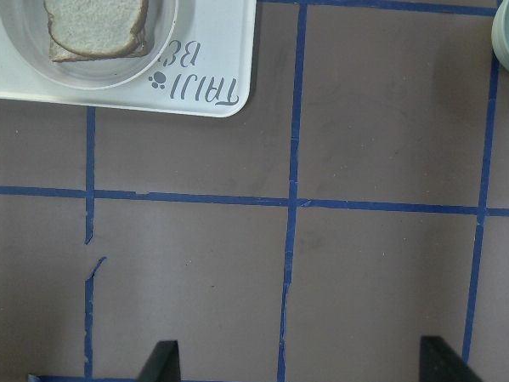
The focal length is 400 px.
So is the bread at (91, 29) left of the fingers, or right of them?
Left
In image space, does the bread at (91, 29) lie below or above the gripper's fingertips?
Above
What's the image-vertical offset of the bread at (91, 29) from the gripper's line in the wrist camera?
Up by 21.3 centimetres
